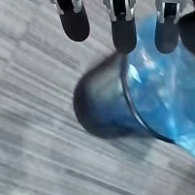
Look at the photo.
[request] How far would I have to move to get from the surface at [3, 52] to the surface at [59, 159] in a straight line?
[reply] 0.231 metres.
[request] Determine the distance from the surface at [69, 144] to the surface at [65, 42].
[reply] 0.213 metres.
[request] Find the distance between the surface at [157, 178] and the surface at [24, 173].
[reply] 0.300 metres.
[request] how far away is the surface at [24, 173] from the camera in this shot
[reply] 0.619 metres.
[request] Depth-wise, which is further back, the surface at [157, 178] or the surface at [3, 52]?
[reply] The surface at [157, 178].
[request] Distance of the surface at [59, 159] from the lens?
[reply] 0.641 metres.
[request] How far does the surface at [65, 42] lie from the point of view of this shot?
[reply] 0.659 metres.
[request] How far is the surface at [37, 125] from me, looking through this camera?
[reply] 0.631 metres.
